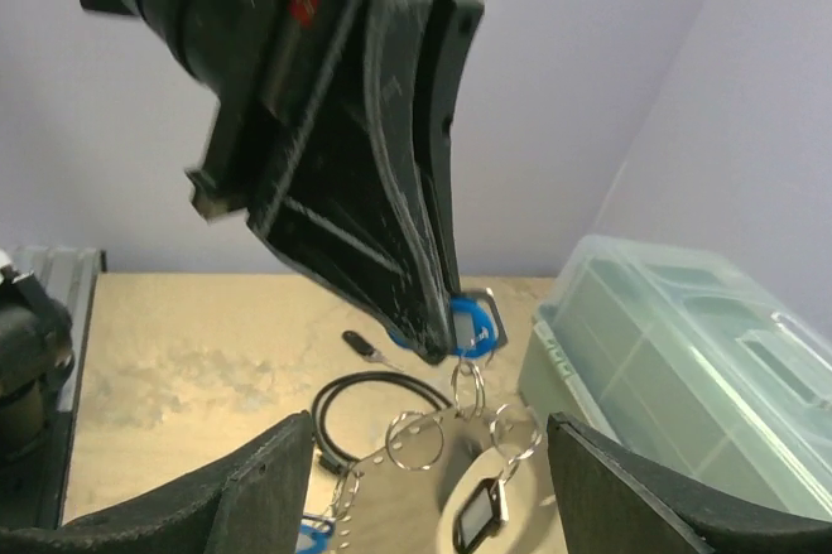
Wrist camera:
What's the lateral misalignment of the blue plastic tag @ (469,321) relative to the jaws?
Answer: right: 1.3 cm
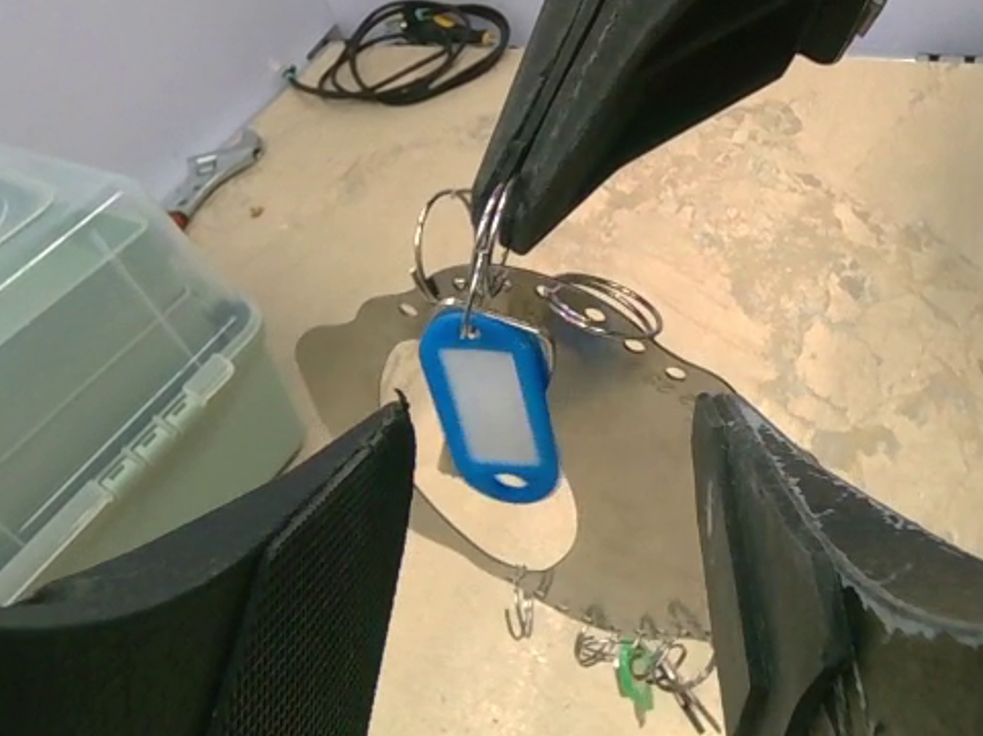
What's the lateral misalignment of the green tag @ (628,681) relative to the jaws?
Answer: right: 1.6 cm
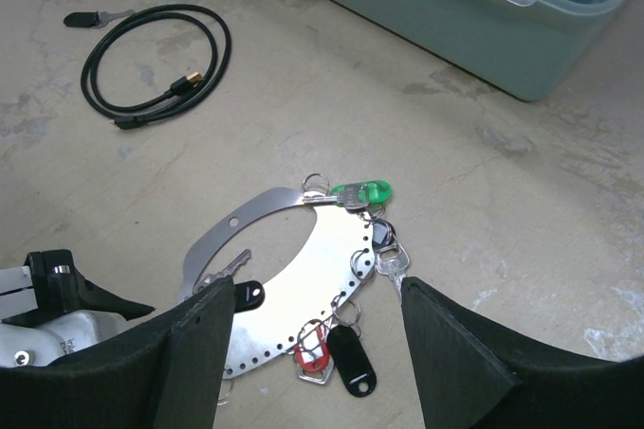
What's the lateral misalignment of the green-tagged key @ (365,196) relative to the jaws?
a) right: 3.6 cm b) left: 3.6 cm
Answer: a) right: 3.6 cm
